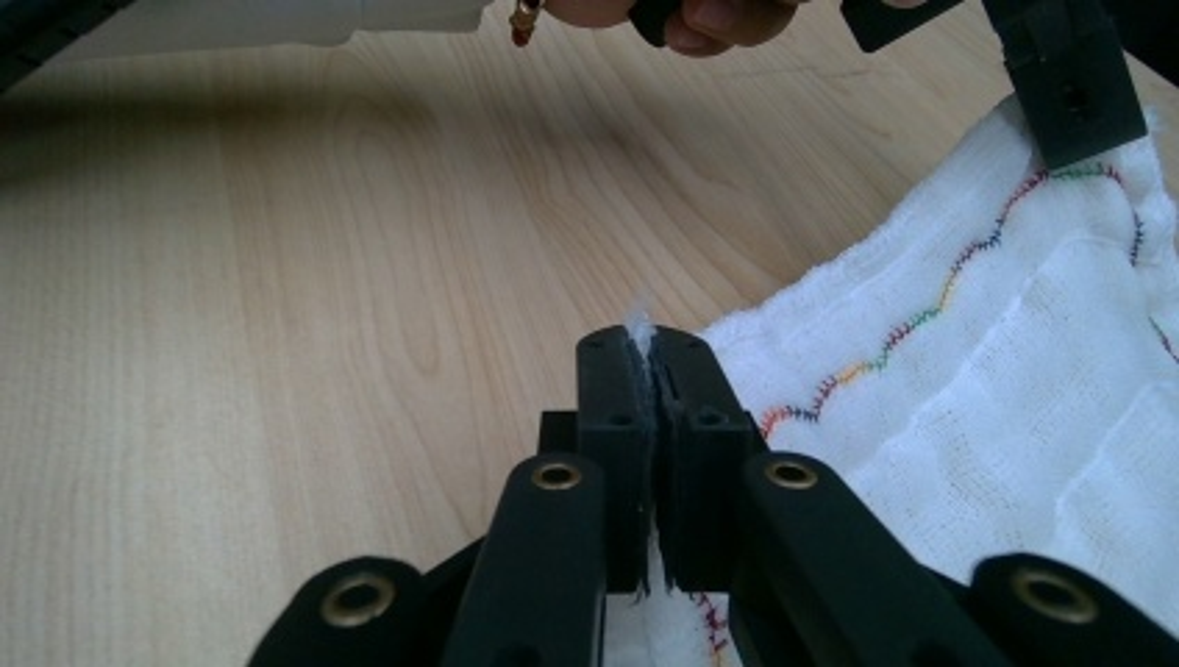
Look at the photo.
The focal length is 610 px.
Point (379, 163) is 0.0 cm above the table.
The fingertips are 5.5 cm off the table.
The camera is 15.0 cm above the table.
